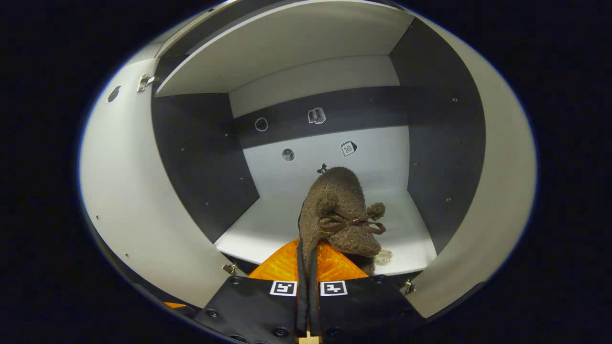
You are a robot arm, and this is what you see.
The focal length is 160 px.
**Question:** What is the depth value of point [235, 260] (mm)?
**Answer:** roughly 333 millimetres

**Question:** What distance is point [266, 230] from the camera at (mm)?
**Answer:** roughly 342 millimetres

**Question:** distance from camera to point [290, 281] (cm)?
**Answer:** roughly 6.6 centimetres

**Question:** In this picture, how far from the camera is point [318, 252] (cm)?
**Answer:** roughly 11.0 centimetres

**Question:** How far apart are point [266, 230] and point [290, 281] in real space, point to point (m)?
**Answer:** roughly 0.302 metres

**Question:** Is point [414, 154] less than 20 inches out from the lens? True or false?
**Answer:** true

